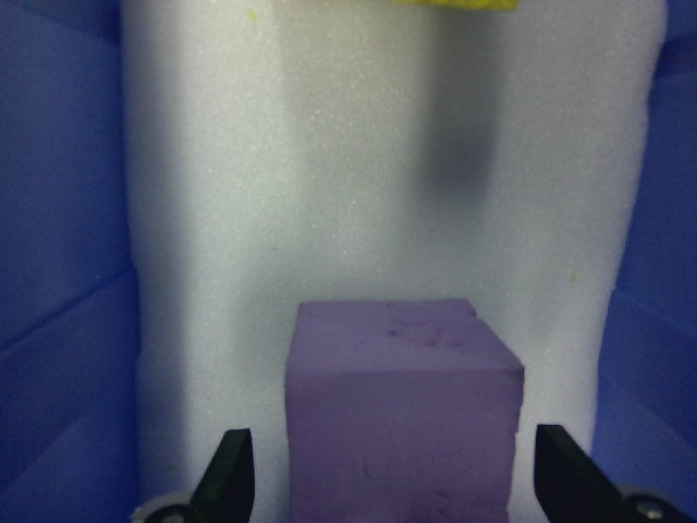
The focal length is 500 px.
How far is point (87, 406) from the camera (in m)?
0.14
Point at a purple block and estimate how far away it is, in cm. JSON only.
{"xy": [401, 410], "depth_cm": 12.3}
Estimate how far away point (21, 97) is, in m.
0.11
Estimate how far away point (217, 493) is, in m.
0.11
